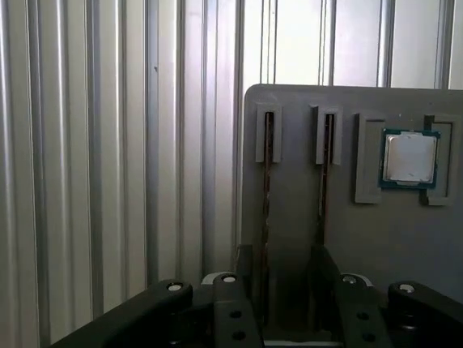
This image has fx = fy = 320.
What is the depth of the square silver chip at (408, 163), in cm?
20.3
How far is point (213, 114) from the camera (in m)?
0.216
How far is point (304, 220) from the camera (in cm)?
21.4
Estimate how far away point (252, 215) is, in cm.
21.6
